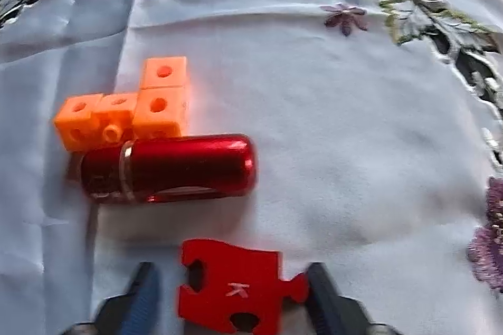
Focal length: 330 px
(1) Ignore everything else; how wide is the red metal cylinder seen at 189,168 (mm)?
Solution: Probably around 24 mm.
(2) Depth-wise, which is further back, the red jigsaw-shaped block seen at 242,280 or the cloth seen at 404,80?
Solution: The cloth is farther.
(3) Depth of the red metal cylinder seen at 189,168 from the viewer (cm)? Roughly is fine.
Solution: The red metal cylinder seen at 189,168 sits about 12 cm away.
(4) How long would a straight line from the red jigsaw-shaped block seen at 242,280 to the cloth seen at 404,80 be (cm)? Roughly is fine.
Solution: About 13 cm.
